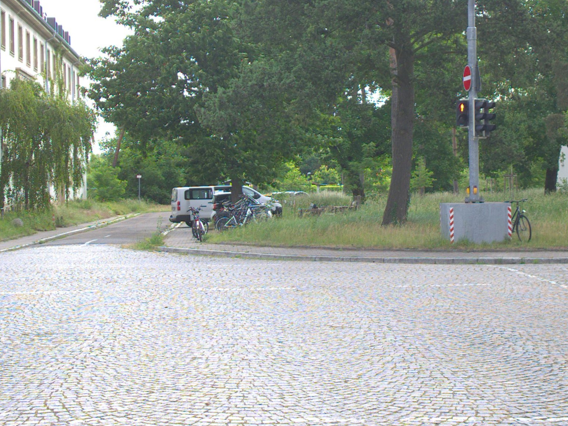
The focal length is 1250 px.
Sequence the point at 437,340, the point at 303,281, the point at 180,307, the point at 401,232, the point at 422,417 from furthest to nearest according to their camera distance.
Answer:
the point at 401,232, the point at 303,281, the point at 180,307, the point at 437,340, the point at 422,417

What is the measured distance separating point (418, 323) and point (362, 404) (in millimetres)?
5572

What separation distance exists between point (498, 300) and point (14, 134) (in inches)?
1731

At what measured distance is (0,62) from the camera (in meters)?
60.9

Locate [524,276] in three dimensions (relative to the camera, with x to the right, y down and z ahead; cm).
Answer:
(406, 106, 2126)

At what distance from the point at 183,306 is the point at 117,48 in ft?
111

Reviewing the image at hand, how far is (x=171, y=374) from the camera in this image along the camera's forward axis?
413 inches

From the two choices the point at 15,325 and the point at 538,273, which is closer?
the point at 15,325

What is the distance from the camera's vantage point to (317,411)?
8.69 meters

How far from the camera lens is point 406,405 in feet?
29.3

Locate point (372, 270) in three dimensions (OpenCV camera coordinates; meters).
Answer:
(1.62, 1.06, 23.14)

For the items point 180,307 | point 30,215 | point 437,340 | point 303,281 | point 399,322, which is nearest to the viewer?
point 437,340

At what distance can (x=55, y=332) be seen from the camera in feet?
45.4

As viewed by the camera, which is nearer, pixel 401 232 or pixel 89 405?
pixel 89 405

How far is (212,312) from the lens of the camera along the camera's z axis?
15884mm

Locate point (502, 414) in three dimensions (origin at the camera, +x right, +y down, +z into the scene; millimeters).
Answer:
(1490, 1362, 8582)

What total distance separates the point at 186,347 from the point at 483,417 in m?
4.36

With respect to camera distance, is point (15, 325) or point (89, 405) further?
point (15, 325)

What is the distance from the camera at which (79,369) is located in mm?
10842

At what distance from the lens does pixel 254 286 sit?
19.9 m

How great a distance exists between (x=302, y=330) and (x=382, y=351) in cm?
208

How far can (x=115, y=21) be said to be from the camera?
49.1 meters

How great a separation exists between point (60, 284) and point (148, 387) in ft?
38.0
